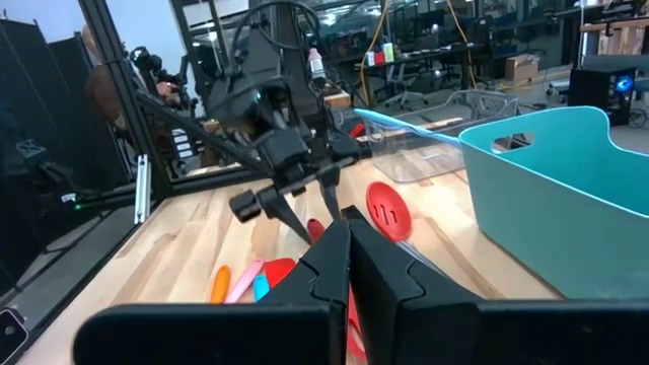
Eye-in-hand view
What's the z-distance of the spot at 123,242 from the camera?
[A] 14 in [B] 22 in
B
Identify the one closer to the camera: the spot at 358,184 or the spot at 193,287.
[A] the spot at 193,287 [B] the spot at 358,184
A
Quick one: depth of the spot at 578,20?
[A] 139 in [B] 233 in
A
